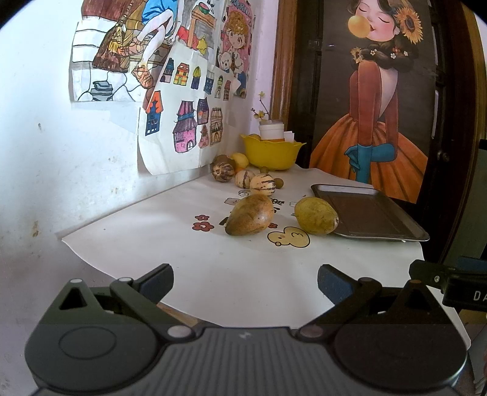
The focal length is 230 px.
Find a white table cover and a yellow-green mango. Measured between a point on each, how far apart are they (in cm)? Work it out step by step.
White table cover: at (213, 274), depth ≈ 22.8 cm
Yellow-green mango: at (316, 216), depth ≈ 31.2 cm
Gap in the image plane ≈ 14.7 cm
Depth gap = 31.2 − 22.8 = 8.4 cm
Total distance = √(gap in the image plane² + depth gap²) = √(14.7² + 8.4²) = 16.9 cm
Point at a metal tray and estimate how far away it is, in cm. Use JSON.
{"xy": [374, 213], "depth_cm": 44.4}
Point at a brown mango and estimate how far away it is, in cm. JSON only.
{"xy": [250, 215], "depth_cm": 29.3}
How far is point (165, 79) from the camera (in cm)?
33.9
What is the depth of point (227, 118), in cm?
63.7
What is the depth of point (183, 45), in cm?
35.3
